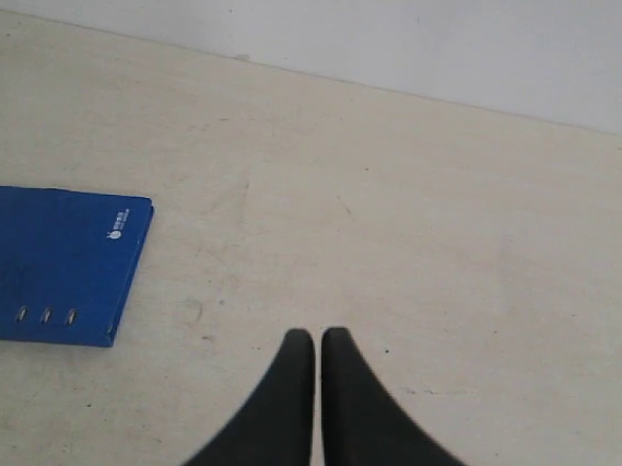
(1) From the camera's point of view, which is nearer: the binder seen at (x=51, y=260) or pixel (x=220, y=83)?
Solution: It's the binder seen at (x=51, y=260).
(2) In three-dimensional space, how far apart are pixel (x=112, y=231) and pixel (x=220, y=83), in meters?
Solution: About 0.260 m, straight-line.
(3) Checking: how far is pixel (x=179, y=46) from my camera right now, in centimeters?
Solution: Depth: 70.5 cm.
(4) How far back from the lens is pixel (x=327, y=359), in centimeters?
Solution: Roughly 10.1 cm from the viewpoint.
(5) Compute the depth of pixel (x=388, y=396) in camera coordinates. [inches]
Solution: It's roughly 3.5 in from the lens.
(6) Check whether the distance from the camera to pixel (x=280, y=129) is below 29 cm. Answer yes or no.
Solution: no
